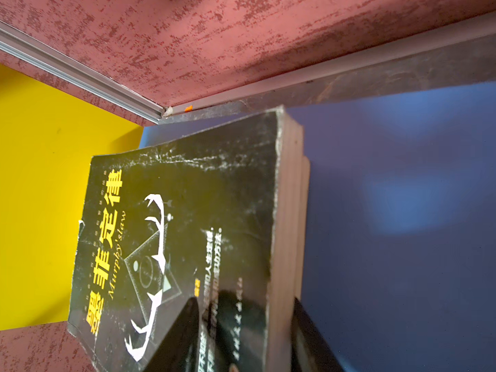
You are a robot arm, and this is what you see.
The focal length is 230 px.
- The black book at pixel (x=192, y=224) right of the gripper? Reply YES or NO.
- NO.
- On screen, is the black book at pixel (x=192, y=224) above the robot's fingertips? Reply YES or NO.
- YES.
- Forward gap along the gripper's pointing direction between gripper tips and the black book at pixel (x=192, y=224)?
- 2.0 cm.
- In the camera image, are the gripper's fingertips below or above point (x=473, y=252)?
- Below.
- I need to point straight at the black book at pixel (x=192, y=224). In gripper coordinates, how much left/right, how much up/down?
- Left: 1.8 cm, then up: 2.7 cm.
